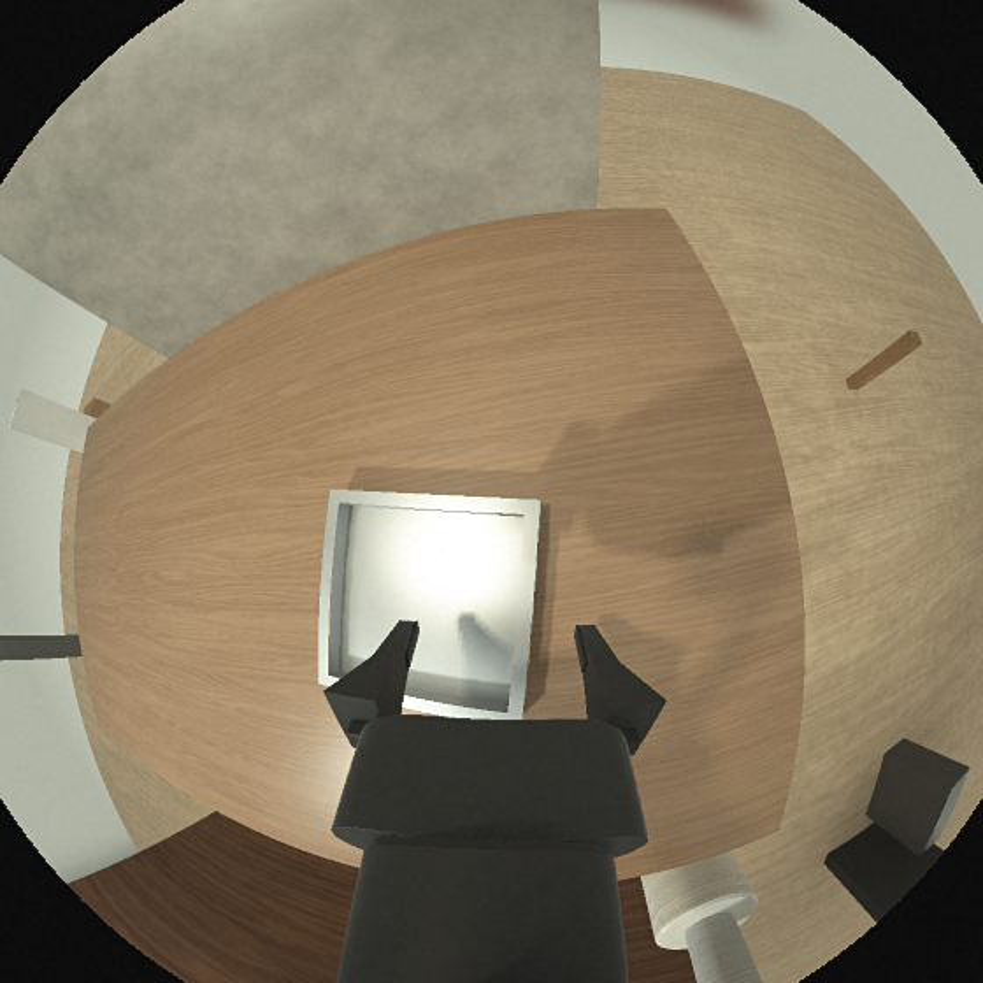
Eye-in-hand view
(1) Figure out the three-component gripper-frame offset to the surface at (464,313).
Solution: 25 mm to the left; 137 mm up; 143 mm forward
(2) From the fingertips, how far forward (along the gripper axis) is the tray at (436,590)?
Solution: 46 mm
(3) Is the arm lined up on the tray, give or take 20 mm?
Solution: No
(4) Camera view: the surface at (578,215) left or right of the gripper?
Solution: Right
